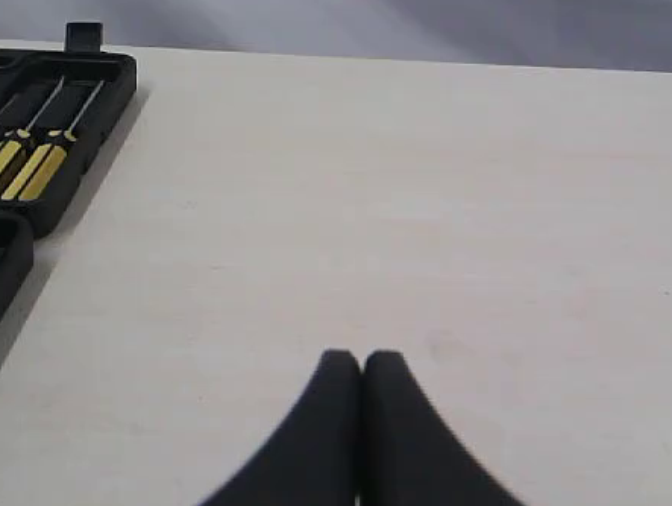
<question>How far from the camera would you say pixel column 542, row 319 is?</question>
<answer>That's 38.1 cm.</answer>
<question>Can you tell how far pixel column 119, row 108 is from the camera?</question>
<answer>Maybe 52.9 cm.</answer>
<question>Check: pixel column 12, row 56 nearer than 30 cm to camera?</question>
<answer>No.</answer>
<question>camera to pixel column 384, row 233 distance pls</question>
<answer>Its depth is about 43.6 cm.</answer>
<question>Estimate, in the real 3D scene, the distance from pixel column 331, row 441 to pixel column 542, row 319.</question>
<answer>Roughly 31.3 cm in a straight line.</answer>
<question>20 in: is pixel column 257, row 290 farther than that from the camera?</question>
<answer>No.</answer>
